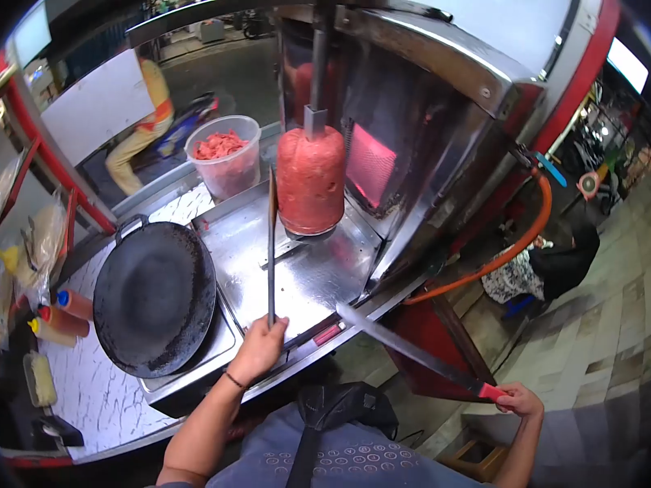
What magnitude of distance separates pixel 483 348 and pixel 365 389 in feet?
5.347

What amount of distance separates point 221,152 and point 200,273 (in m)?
0.357

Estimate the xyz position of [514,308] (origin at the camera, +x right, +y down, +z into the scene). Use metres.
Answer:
(1.707, 0.567, 1.729)

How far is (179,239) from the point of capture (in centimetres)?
47.2

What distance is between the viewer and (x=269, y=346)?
0.342m

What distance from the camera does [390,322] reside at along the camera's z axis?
3.563 feet

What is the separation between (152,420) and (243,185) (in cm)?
71.9

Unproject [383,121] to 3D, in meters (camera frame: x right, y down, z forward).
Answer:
(0.097, -0.209, 0.382)

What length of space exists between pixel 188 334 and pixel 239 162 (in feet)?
1.452

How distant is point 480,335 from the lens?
1.561 m

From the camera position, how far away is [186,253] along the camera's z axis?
0.462 m

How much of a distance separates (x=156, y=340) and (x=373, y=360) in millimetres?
1273

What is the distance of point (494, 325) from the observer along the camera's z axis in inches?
64.59

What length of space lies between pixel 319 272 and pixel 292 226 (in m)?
0.162

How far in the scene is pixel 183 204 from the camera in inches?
27.96

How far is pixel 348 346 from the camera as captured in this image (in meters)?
1.391

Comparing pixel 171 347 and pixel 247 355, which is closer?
pixel 247 355

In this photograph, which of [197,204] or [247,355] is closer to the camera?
[247,355]

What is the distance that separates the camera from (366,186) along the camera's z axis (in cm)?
54.0

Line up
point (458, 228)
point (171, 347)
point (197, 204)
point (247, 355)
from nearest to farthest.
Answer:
point (247, 355), point (171, 347), point (458, 228), point (197, 204)

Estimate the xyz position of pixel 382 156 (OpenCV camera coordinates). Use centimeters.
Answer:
(10.2, -15.6, 42.2)

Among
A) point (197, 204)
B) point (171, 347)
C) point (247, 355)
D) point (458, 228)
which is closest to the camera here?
point (247, 355)

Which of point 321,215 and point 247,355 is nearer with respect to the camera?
point 247,355
